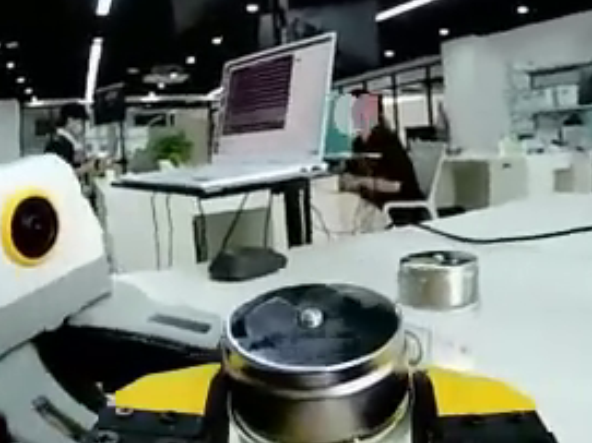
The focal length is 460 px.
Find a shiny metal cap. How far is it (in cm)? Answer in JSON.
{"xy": [435, 278], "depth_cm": 22.1}
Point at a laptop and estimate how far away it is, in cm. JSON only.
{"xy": [269, 132], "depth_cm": 89.2}
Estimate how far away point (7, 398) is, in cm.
10.9
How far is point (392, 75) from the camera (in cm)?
590.3
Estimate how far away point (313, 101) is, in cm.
82.1
